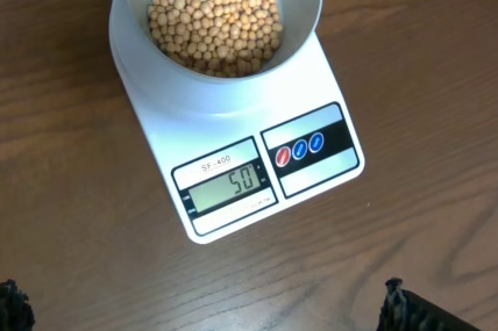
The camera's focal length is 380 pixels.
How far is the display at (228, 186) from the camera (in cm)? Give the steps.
Physical span ≈ 5.0 cm
Endpoints: (194, 201), (255, 175)
Span in pixels = √((255 - 194)² + (201 - 175)²) = 66 px
Distance from the camera = focal length · physical span / span in pixels = 380 · 5.0 / 66 = 28.8 cm
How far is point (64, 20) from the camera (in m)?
0.297
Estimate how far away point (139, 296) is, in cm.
29.0
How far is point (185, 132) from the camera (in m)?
0.278
